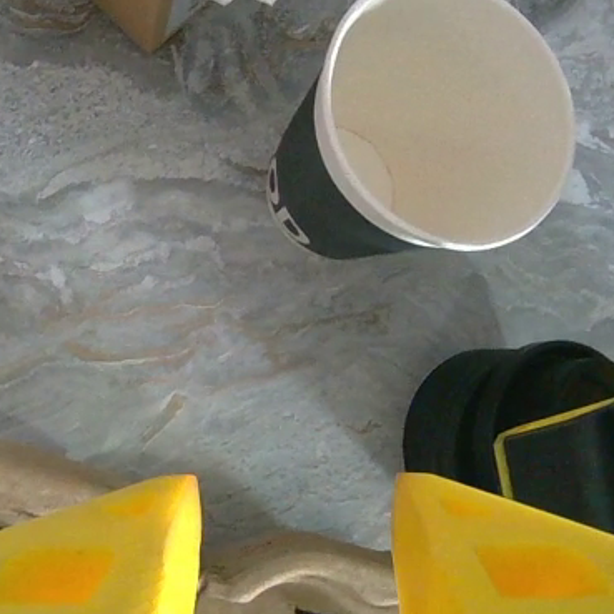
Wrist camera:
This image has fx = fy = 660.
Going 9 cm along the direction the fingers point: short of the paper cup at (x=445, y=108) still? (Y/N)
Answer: Y
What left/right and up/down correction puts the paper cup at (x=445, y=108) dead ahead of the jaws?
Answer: right 5.7 cm, then up 1.9 cm
